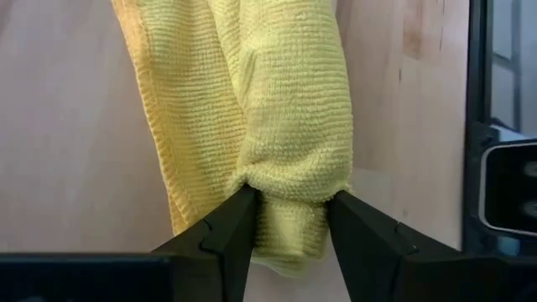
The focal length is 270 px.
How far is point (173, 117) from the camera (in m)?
0.104
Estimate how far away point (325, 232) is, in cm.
9.8
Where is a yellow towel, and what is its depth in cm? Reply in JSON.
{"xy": [285, 126], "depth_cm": 9.3}
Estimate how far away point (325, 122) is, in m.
0.093
